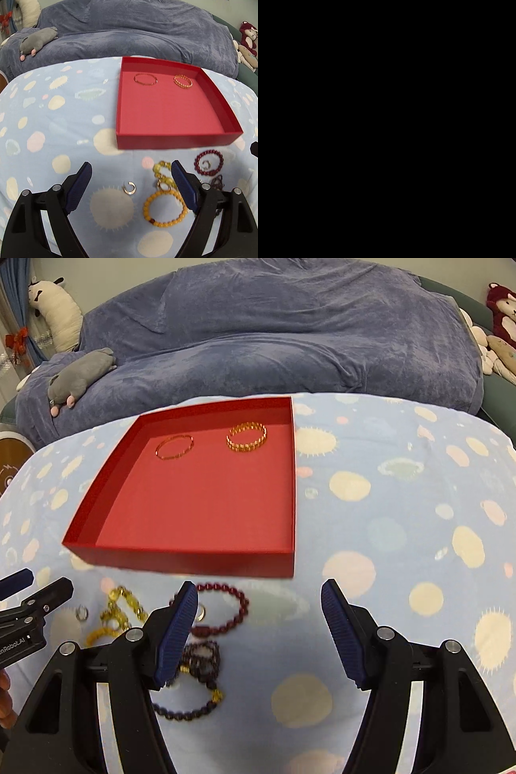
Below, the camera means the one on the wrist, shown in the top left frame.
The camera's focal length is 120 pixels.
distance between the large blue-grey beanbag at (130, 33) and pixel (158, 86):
76.2 cm
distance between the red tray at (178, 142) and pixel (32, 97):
38.1 cm
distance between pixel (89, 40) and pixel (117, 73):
65.5 cm
